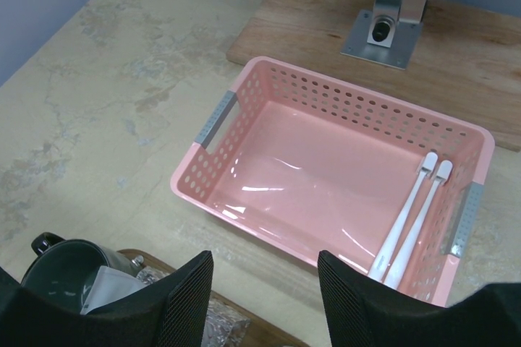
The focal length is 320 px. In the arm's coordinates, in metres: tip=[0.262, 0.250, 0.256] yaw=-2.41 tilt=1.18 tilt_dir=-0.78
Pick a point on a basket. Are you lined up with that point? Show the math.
Basket: at (302, 173)
Spot straight below the gripper: (296, 297)
Error right in the image ≈ 0.014 m
Error up in the image ≈ 0.156 m
Image right, in the arm's axes = (cos(yaw), sin(yaw)) = (cos(-2.41), sin(-2.41)) = (-0.744, -0.668)
Image up, in the arm's axes = (-sin(yaw), cos(yaw)) = (0.668, -0.744)
Move = error right * image right + error up * image up = 0.014 * (-0.744, -0.668) + 0.156 * (0.668, -0.744) = (0.094, -0.125) m
Target = tip + move = (0.262, 0.250) + (0.094, -0.125) = (0.356, 0.125) m
Distance to move = sqrt(0.094^2 + (-0.125)^2) = 0.156 m
Lined up (within 0.02 m)? 0.156 >= 0.02, so no
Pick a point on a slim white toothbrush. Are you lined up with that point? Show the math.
Slim white toothbrush: at (385, 254)
Spot straight below the gripper: (296, 297)
Error right in the image ≈ 0.105 m
Error up in the image ≈ 0.044 m
Image right, in the arm's axes = (cos(yaw), sin(yaw)) = (cos(-2.41), sin(-2.41)) = (-0.744, -0.668)
Image up, in the arm's axes = (-sin(yaw), cos(yaw)) = (0.668, -0.744)
Move = error right * image right + error up * image up = 0.105 * (-0.744, -0.668) + 0.044 * (0.668, -0.744) = (-0.049, -0.103) m
Target = tip + move = (0.262, 0.250) + (-0.049, -0.103) = (0.213, 0.147) m
Distance to move = sqrt((-0.049)^2 + (-0.103)^2) = 0.114 m
Lined up (within 0.02 m)? 0.114 >= 0.02, so no
